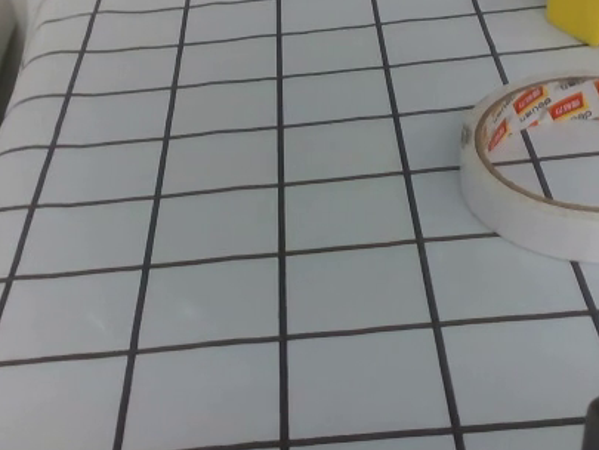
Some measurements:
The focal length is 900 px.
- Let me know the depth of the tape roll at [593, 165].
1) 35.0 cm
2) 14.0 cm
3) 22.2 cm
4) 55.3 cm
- 1)
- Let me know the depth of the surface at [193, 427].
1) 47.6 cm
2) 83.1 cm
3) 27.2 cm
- 3)
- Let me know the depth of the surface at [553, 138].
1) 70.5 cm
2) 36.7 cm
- 2)
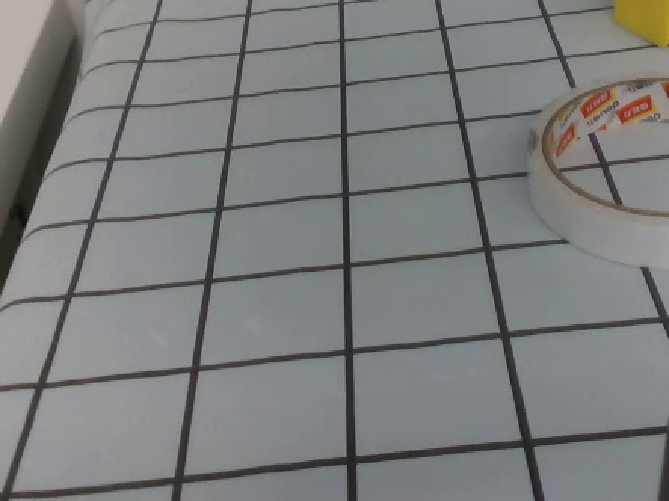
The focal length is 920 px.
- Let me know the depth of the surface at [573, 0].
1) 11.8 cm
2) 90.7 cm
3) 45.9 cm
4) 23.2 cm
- 3)
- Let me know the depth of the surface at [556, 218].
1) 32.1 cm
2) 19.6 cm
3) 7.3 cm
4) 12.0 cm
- 1)
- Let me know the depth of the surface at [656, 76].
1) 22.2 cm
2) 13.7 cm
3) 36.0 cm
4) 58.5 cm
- 3)
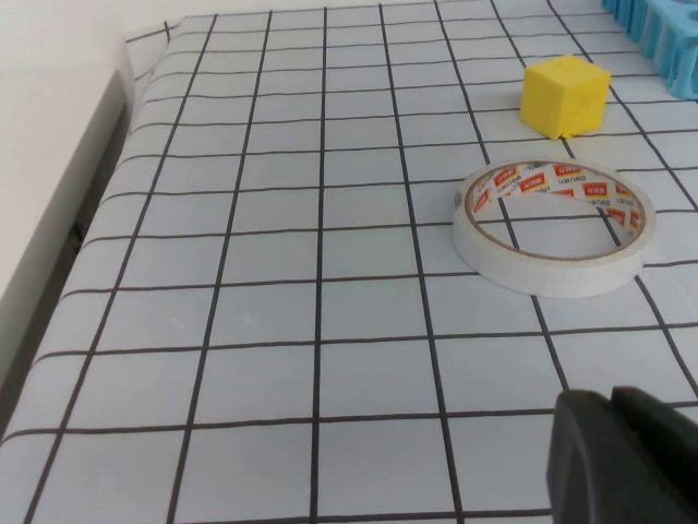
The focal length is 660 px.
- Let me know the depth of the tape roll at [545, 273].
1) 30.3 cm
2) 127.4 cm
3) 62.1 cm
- 1)
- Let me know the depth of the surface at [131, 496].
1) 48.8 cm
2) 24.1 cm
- 2)
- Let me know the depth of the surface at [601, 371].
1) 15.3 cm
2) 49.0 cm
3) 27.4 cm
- 3)
